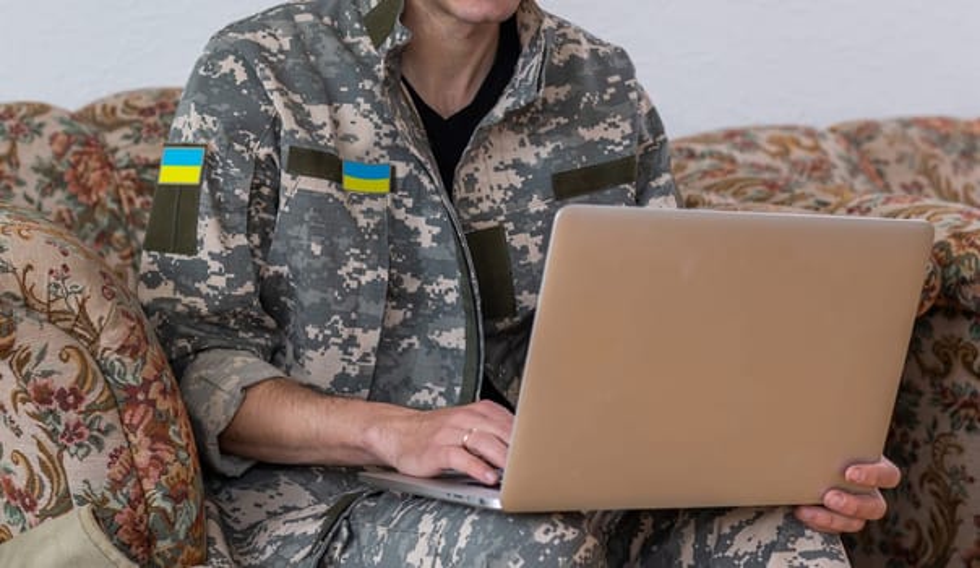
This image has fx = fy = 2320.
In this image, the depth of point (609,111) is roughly 238 cm.
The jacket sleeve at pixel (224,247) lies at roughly 214 cm from the camera.
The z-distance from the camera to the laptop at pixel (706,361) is 186 cm.
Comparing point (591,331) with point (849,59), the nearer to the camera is point (591,331).
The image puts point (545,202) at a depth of 233 cm.
